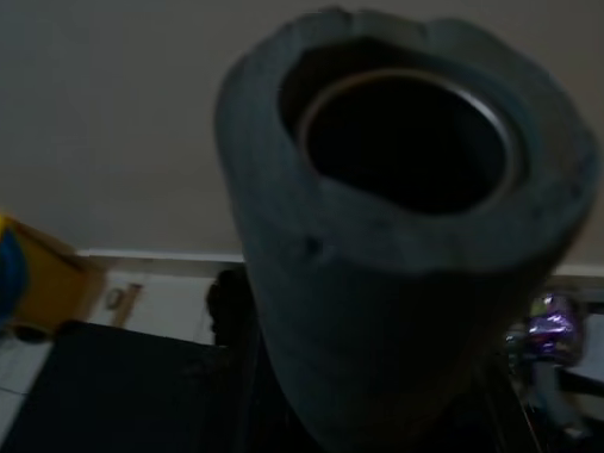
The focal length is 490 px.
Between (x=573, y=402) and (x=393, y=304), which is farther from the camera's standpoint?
(x=573, y=402)

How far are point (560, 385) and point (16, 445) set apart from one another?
96.6 centimetres

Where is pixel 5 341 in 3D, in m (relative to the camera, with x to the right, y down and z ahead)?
(-0.649, 0.252, 1.073)

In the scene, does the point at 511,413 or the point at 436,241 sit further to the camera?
the point at 511,413

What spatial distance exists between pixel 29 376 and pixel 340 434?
112.6 cm

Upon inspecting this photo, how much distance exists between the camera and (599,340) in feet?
1.992

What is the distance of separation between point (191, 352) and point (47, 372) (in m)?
0.347

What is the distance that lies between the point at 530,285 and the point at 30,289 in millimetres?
1088

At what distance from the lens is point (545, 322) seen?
2.095ft

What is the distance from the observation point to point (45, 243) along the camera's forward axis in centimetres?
101.5

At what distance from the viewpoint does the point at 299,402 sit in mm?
61

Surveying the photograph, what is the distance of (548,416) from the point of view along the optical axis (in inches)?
23.77

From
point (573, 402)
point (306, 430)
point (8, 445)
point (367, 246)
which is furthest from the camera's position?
point (8, 445)

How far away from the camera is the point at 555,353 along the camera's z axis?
62.4 cm

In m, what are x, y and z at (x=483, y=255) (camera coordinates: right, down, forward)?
(0.016, 0.003, 0.042)

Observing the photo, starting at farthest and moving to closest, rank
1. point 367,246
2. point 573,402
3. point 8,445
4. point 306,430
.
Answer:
point 8,445, point 573,402, point 306,430, point 367,246

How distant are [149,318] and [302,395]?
0.957 metres

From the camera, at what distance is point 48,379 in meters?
0.984

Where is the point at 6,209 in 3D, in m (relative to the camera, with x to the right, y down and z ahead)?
(-0.561, -0.033, 0.929)

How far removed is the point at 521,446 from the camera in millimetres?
62

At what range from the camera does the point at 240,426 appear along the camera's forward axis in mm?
62

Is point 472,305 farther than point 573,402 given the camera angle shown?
No

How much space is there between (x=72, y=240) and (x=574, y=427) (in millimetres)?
933
